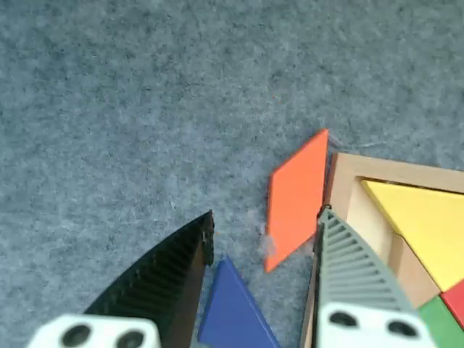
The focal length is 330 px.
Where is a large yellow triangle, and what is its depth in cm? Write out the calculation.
Pixel: (428, 217)
Endpoints: (403, 237), (458, 194)
Apparent span = sqrt((458 - 403)**2 + (237 - 194)**2) = 70 px
True span ~ 3.3 cm
Depth = focal length * true span / apparent span = 330 * 3.3 / 70 = 15.6 cm
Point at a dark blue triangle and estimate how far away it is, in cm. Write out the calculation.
Pixel: (234, 322)
Endpoints: (198, 332), (255, 300)
Apparent span = sqrt((255 - 198)**2 + (332 - 300)**2) = 65 px
True span ~ 3.2 cm
Depth = focal length * true span / apparent span = 330 * 3.2 / 65 = 16.2 cm
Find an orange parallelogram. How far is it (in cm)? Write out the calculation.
Pixel: (297, 181)
Endpoints: (269, 197), (321, 202)
Apparent span = sqrt((321 - 269)**2 + (202 - 197)**2) = 52 px
True span ~ 2.5 cm
Depth = focal length * true span / apparent span = 330 * 2.5 / 52 = 15.9 cm
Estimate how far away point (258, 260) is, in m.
0.169
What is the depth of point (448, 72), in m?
0.161
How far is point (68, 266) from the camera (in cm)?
16.8
